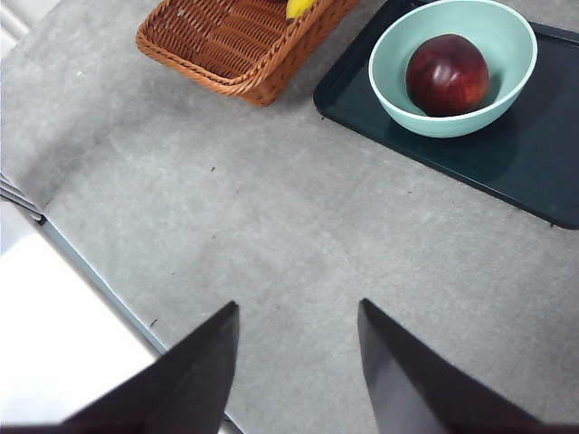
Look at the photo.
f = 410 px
The approach-axis offset between the TCP and the dark tray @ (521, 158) is 20.6 cm.
The approach-axis offset between the TCP and the teal bowl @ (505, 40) is 23.6 cm.
The approach-axis offset between the TCP and the basket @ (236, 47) is 40.2 cm.
Relative to the gripper, the basket is on the left.
Aiming the end effector at the basket requires, in the camera image, a move up.
